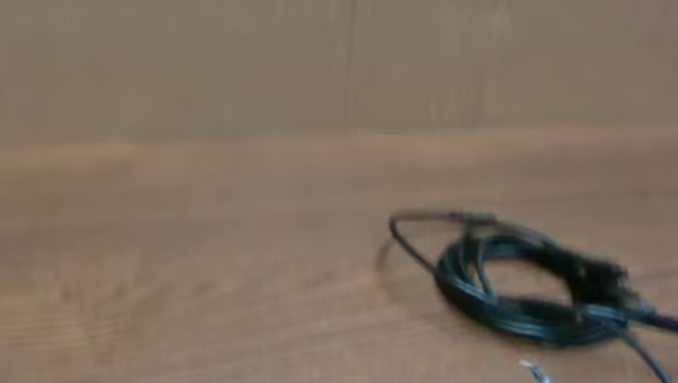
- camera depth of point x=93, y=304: 362 mm
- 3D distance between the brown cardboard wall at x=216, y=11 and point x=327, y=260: 280 mm
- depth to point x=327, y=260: 424 mm
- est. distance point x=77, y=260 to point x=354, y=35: 349 mm
